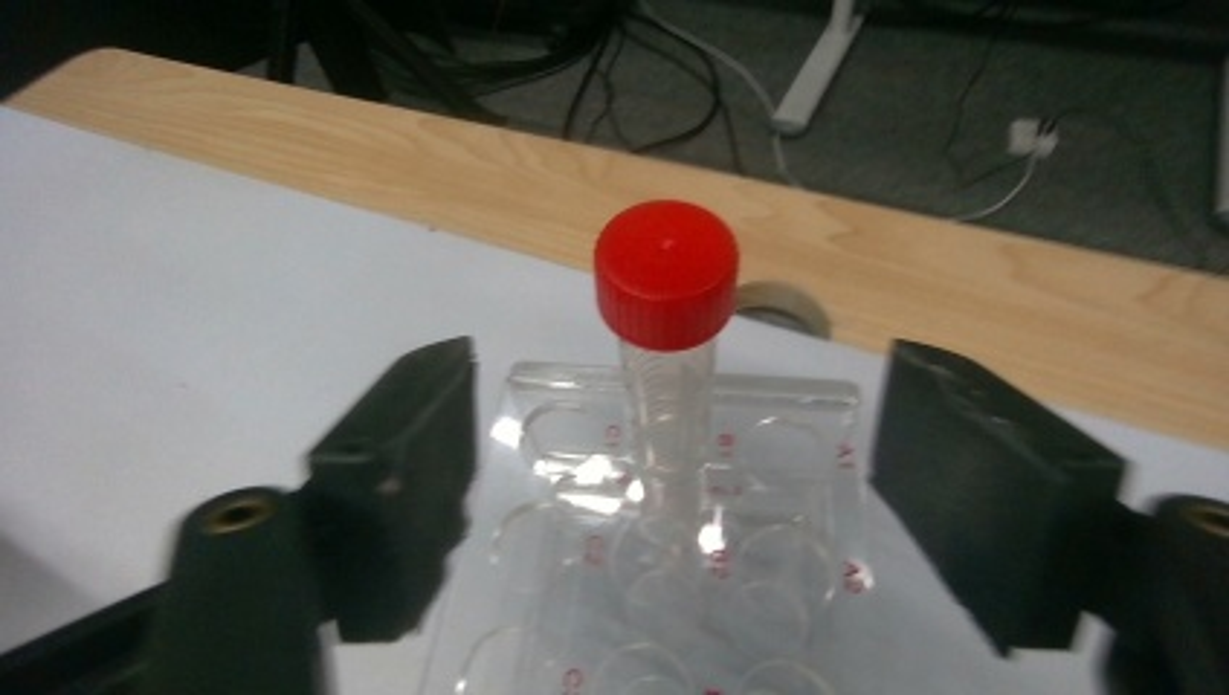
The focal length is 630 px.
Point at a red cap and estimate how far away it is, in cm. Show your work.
Location: (668, 250)
Edge pixels: (666, 201), (666, 348)
Size in the image = 348 - 201 = 147 px
Physical size ≈ 2.2 cm
Depth = focal length · physical size / size in the image = 630 · 2.2 / 147 = 9.4 cm
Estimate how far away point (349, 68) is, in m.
1.39
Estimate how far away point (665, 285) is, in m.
0.09
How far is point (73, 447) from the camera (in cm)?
23.7
